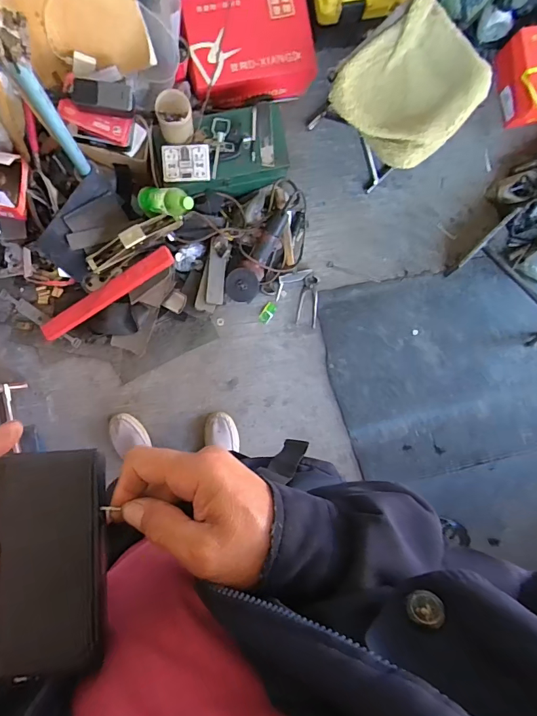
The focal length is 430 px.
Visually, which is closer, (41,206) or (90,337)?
(41,206)

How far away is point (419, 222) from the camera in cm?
130.2

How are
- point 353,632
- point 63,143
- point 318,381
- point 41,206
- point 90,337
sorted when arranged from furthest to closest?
1. point 318,381
2. point 90,337
3. point 41,206
4. point 63,143
5. point 353,632

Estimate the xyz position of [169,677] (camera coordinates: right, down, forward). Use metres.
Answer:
(-0.053, 0.172, 0.212)

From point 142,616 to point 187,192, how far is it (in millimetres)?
1030

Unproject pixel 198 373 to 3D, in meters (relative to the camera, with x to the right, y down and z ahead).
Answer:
(-0.213, 0.051, 1.272)

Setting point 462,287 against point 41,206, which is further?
point 462,287

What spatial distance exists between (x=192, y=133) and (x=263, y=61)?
0.890ft

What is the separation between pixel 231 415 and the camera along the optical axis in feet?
4.241

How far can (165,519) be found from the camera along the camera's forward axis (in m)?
0.238

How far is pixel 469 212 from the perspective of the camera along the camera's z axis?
1.280m

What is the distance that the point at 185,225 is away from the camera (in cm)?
116.9

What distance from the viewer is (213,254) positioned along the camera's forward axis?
1.212 meters

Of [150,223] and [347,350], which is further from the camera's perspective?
[347,350]

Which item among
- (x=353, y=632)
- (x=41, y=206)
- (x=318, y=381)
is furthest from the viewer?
(x=318, y=381)

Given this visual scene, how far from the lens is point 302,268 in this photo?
1309 mm

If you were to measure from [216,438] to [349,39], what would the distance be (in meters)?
1.061

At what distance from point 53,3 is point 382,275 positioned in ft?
3.325

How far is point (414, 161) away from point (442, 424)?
2.408ft

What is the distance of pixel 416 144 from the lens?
3.406 feet

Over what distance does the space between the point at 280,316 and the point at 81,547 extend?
110.8 cm

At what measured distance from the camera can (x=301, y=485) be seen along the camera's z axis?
0.439 meters

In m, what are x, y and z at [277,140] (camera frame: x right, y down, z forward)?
(0.019, -0.536, 1.117)
